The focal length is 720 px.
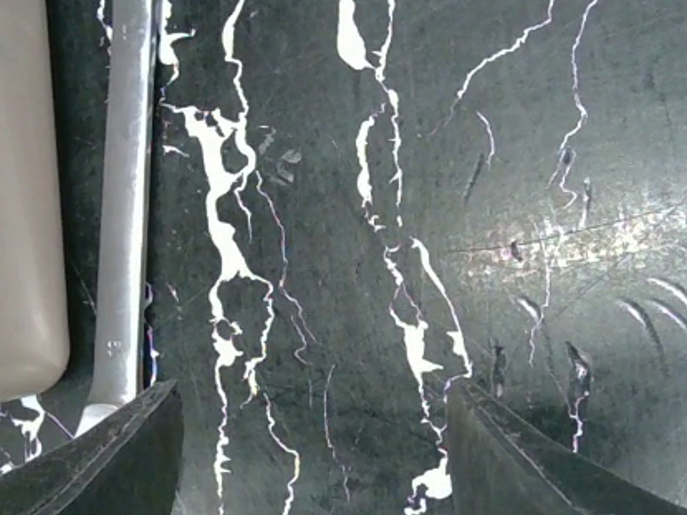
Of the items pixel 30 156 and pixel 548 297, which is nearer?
pixel 548 297

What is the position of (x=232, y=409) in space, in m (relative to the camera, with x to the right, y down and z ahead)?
(-0.037, 0.051, 0.235)

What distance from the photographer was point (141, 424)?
0.114 meters

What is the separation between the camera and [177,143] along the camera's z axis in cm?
25.2

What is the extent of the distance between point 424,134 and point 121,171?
0.107 m

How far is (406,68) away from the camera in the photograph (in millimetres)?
224

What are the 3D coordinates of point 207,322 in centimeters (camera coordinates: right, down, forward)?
(-4.6, 2.2, 24.1)

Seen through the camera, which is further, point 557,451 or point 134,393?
point 134,393

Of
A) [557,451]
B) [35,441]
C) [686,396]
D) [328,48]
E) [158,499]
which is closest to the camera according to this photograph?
[557,451]

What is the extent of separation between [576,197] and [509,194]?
19 mm

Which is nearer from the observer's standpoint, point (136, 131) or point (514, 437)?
point (514, 437)

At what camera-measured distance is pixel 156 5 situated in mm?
257

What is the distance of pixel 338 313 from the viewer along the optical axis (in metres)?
0.224

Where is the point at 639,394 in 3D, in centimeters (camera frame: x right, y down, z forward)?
(7.9, 3.7, 19.1)

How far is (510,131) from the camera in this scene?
210 mm

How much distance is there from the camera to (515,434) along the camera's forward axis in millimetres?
111

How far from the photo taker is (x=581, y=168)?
202mm

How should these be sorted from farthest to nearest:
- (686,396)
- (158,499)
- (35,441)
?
(35,441), (686,396), (158,499)

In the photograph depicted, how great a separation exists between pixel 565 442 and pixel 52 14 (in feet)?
0.791

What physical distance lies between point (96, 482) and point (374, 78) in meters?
0.166

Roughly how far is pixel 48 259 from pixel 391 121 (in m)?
0.127

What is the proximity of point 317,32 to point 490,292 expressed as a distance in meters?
0.101

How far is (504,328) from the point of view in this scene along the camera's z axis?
20.5cm
